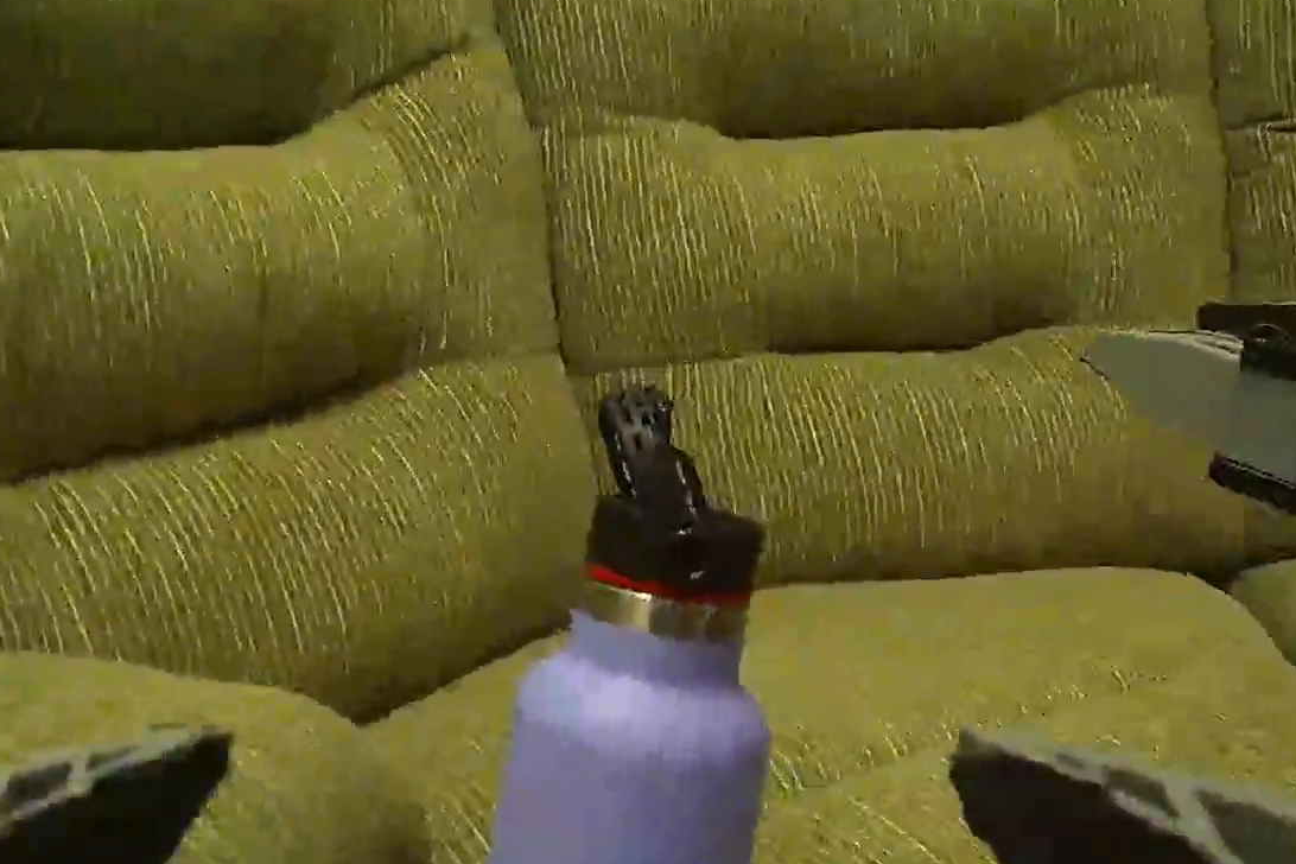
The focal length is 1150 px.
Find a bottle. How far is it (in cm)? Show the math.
Pixel: (635, 769)
Edge pixels: (504, 769), (757, 812)
Span in the image = sqrt((757 - 504)**2 + (812 - 769)**2) = 257 px
Physical span ~ 6.9 cm
Depth = focal length * physical span / span in the image = 1150 * 6.9 / 257 = 30.9 cm
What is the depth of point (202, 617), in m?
0.659
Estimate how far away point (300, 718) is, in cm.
39.9
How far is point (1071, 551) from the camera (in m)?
0.975
